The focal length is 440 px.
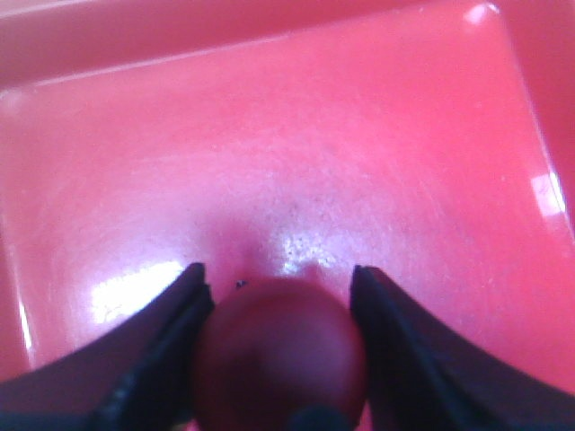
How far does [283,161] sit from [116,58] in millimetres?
77

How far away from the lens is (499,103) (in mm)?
190

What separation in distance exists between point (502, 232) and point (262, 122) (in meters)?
0.108

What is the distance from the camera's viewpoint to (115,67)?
6.96 inches

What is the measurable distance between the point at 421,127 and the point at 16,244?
0.164 metres

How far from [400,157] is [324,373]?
119 mm

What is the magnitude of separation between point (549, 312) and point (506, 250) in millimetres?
29

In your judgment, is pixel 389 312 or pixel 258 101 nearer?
pixel 389 312

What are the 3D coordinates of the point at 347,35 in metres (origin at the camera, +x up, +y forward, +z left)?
(0.068, 0.189, -0.025)

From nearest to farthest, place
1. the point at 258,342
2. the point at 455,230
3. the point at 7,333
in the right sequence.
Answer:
the point at 258,342, the point at 7,333, the point at 455,230

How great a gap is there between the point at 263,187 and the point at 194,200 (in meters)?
0.028

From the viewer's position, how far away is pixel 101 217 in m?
0.168

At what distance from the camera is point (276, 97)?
0.182 m

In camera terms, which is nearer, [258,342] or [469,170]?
[258,342]

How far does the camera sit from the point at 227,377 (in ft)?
0.267

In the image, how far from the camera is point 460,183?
0.600 feet

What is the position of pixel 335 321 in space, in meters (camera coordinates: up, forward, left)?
(-0.025, 0.087, -0.009)

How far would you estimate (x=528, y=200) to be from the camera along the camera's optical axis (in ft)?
0.604

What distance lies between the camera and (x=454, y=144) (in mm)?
185

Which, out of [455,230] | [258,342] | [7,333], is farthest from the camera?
[455,230]

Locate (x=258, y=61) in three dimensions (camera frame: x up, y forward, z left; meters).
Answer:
(0.056, 0.184, 0.012)

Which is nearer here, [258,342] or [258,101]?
[258,342]

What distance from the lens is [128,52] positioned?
0.569 feet
